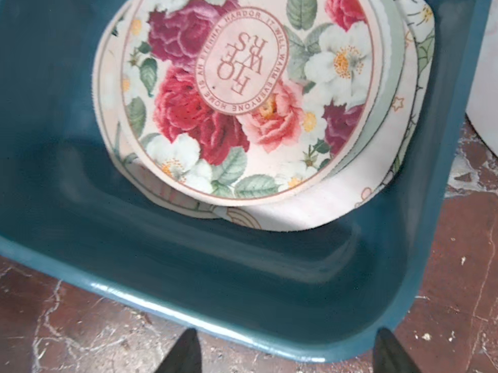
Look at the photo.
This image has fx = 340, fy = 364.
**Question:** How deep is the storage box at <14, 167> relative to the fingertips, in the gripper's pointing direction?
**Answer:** 11 cm

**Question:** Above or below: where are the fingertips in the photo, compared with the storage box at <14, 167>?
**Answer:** below

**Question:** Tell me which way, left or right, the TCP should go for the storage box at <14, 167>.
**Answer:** left

